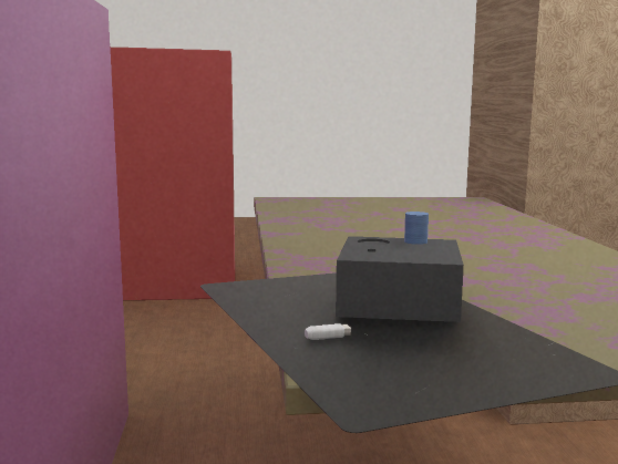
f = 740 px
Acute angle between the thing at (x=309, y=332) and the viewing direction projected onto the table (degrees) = 73
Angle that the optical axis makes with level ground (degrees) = 10
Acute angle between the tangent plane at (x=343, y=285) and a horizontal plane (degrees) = 90
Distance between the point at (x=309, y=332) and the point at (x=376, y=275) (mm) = 122
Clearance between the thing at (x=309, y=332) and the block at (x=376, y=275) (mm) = 62
